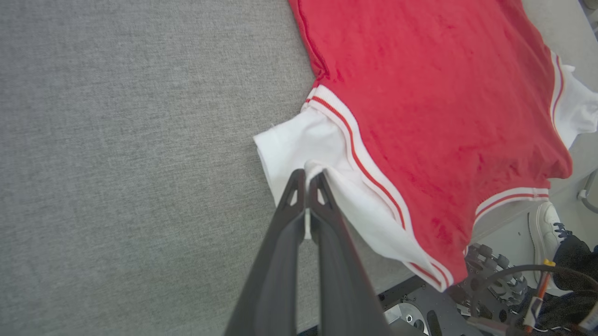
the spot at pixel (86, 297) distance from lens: 4.6in.
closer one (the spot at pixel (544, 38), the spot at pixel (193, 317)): The spot at pixel (193, 317).
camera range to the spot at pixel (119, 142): 4.9in.
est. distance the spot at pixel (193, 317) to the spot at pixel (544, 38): 19.5in.
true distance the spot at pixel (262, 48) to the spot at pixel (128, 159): 4.3in.
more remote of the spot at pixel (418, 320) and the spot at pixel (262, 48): The spot at pixel (418, 320).
